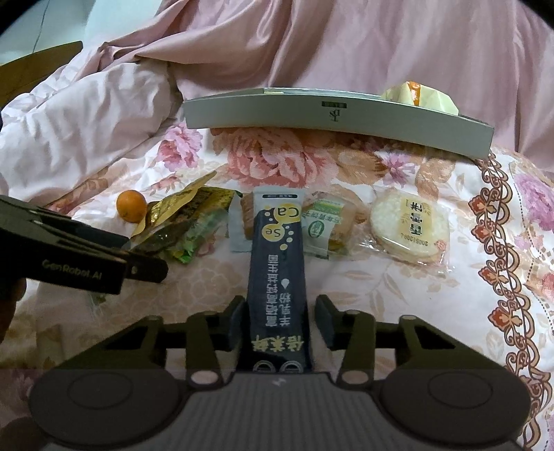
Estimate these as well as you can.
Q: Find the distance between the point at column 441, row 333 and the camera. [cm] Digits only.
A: 7.1
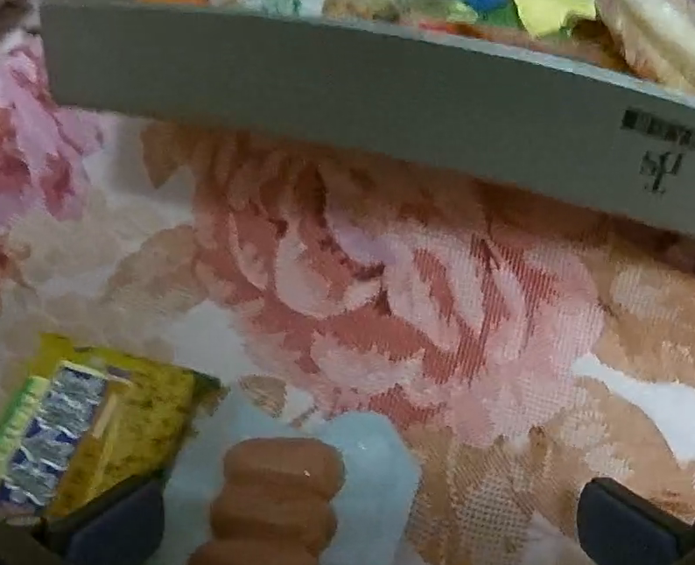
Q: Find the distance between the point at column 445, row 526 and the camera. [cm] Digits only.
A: 15.7
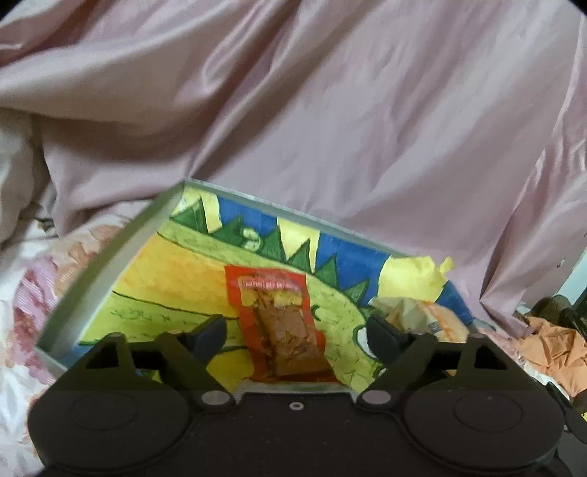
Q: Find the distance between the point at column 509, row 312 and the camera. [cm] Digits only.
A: 51.2
